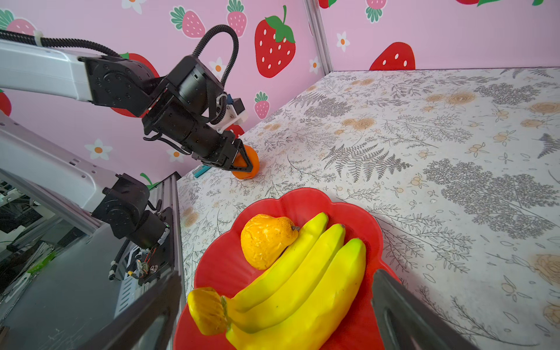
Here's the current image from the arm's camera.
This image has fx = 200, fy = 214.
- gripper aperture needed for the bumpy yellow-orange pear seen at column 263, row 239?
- 0.072 metres
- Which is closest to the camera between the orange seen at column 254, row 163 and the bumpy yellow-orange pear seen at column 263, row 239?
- The bumpy yellow-orange pear
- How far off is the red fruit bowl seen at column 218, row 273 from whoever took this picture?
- 0.281 metres
